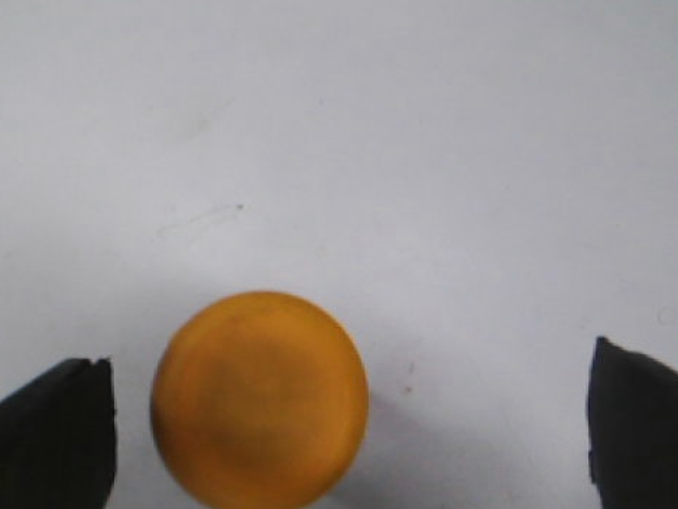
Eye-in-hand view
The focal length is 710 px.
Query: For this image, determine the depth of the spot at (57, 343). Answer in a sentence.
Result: That's 19.3 centimeters.
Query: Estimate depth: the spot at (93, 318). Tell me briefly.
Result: About 19.5 centimeters from the camera.
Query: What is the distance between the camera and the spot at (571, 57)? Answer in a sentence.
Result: The depth is 23.4 centimeters.
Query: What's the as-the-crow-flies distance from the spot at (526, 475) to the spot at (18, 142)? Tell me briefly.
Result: 17.3 centimeters
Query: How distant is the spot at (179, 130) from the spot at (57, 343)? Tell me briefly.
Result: Just about 6.8 centimeters.
